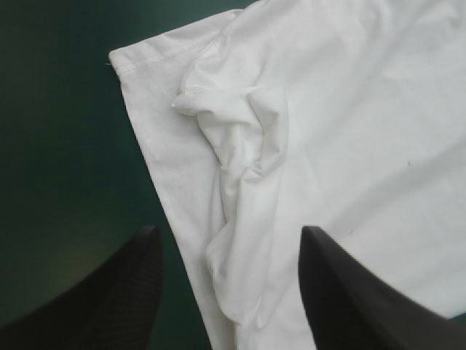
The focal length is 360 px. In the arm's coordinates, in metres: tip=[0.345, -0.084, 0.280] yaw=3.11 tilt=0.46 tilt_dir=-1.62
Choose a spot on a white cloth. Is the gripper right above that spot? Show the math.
White cloth: pixel (325, 103)
Spot straight below the gripper: (230, 216)
Gap right in the picture ≈ 0.089 m
Gap up in the picture ≈ 0.098 m
Picture right, in the arm's axes = (cos(yaw), sin(yaw)) = (cos(3.11), sin(3.11)) = (-1.000, 0.032)
Picture up, in the arm's axes = (-sin(yaw), cos(yaw)) = (-0.032, -1.000)
Move = gap right × picture right + gap up × picture up = 0.089 × (-1.000, 0.032) + 0.098 × (-0.032, -1.000) = (-0.092, -0.095) m
New position = tip + move = (0.345, -0.084) + (-0.092, -0.095) = (0.253, -0.179) m
Distance to move = √((-0.092)² + (-0.095)²) = 0.132 m
Lined up (within 0.02 m)? 0.132 ≥ 0.02, so no
